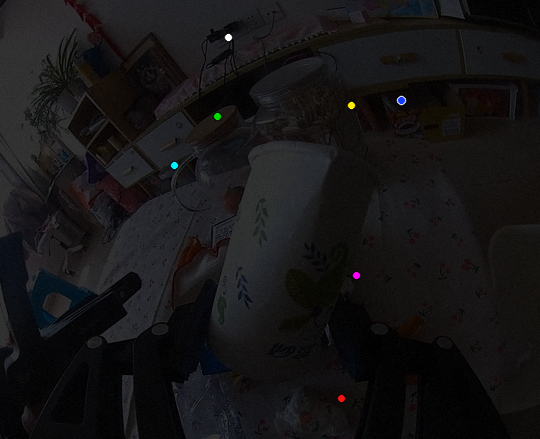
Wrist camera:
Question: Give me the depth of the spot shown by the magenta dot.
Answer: 20.4 cm

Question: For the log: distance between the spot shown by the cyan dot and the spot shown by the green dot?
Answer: 92.8 cm

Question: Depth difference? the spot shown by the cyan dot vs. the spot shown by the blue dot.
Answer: 44.0 cm

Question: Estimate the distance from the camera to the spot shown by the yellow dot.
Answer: 22.1 cm

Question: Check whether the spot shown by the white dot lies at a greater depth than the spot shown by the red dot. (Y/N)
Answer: Y

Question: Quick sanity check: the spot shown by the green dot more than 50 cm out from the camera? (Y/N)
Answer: N

